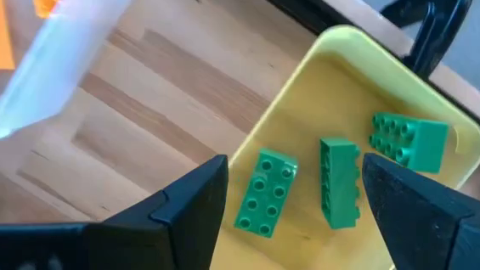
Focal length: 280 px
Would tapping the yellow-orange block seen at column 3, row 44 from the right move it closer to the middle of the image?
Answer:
no
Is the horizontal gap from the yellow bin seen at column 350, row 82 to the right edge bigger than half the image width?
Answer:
no
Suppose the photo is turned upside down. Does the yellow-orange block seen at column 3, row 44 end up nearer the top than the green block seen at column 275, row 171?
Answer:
no
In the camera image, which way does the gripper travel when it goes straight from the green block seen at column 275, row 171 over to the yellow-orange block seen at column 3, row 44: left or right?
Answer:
left
